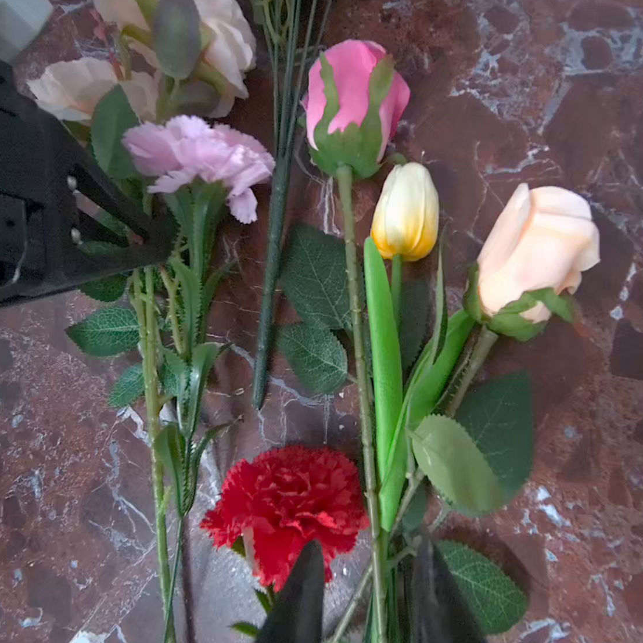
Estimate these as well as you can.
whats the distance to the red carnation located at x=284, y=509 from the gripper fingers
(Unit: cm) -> About 7.2 cm.
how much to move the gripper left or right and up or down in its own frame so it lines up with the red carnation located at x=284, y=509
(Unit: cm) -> Left by 3.3 cm, down by 4.1 cm.
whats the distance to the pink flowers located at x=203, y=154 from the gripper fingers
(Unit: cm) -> About 16.8 cm.
